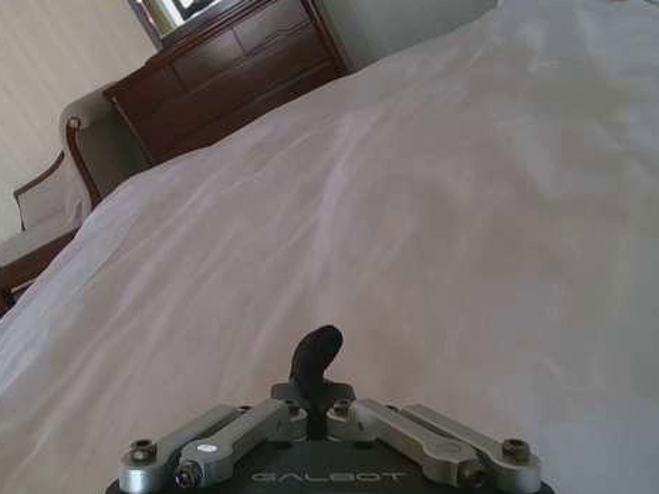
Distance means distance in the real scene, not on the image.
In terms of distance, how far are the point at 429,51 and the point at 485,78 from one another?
440 mm

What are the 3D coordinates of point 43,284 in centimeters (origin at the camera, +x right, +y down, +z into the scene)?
(-51.8, 6.8, 96.1)

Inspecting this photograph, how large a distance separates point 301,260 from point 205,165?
24.29 inches

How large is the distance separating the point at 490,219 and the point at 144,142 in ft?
9.076

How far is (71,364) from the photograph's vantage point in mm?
566

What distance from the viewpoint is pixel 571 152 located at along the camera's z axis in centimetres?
45.8

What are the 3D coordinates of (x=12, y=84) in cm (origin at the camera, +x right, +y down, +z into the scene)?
(-194.2, -100.0, 326.2)

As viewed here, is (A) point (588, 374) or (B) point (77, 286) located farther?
(B) point (77, 286)

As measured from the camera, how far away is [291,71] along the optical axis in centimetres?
271.5

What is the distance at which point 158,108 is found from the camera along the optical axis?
2.820m

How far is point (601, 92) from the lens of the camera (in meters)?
0.522

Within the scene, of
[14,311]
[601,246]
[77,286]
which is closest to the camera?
[601,246]

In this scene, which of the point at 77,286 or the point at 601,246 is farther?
the point at 77,286

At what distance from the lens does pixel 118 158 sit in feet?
9.758

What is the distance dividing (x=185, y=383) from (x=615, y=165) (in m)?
0.361

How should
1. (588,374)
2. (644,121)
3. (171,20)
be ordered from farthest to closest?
(171,20), (644,121), (588,374)

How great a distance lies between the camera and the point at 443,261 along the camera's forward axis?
409 mm

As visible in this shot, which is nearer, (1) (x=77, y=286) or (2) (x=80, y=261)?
(1) (x=77, y=286)

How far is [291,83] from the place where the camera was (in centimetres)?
273.9

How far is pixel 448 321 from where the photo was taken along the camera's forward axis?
0.355 meters

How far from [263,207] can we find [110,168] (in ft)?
8.123

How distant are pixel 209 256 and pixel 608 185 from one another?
1.375ft

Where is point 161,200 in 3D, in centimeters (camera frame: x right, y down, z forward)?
(-30.7, -8.4, 99.5)
